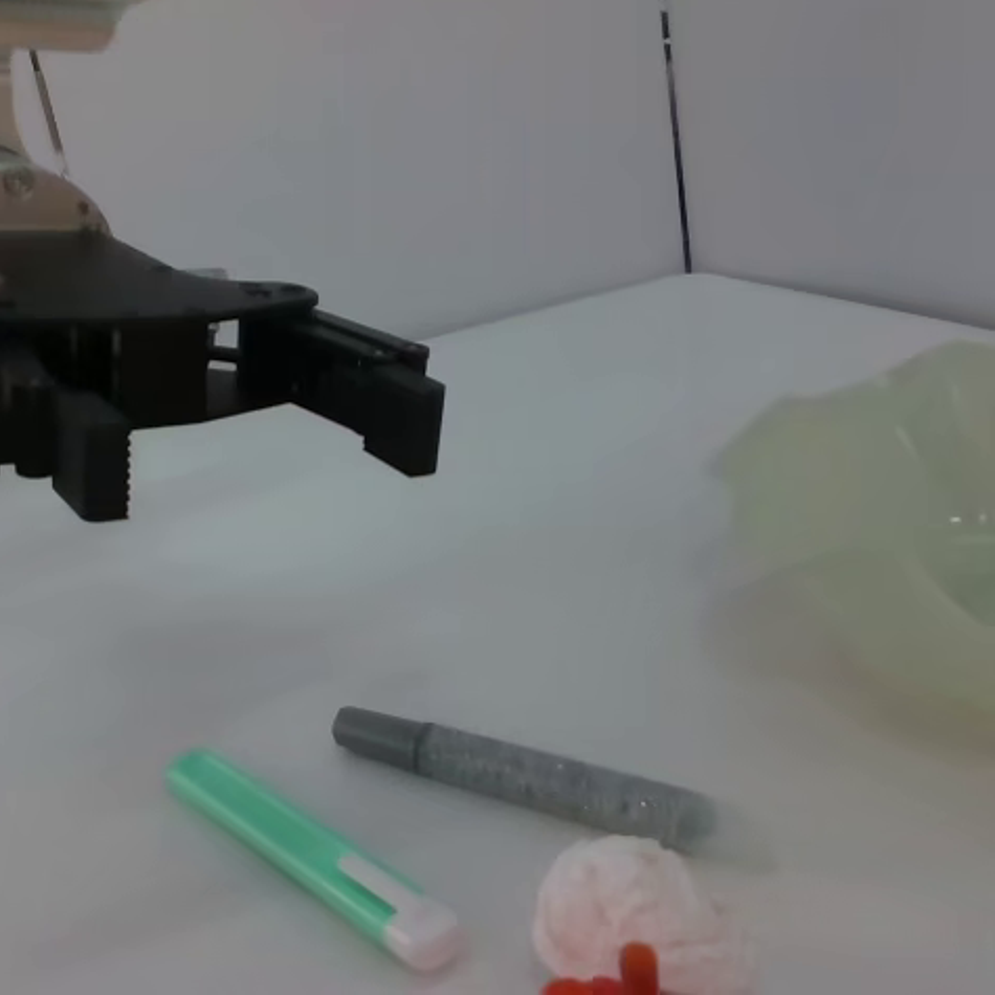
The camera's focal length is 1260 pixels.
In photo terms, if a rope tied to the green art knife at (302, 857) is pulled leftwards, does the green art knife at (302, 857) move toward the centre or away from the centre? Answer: Away from the centre
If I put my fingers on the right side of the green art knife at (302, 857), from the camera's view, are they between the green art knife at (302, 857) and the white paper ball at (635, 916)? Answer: Yes
